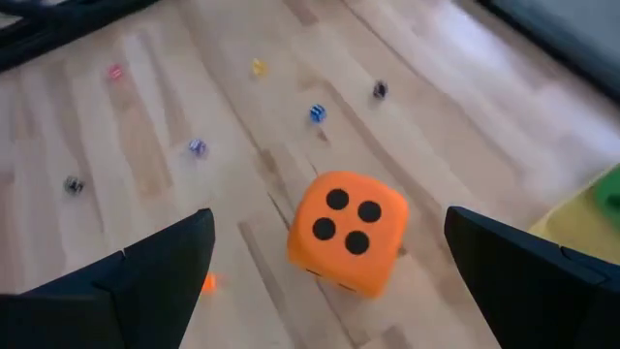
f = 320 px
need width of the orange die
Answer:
7.7 centimetres
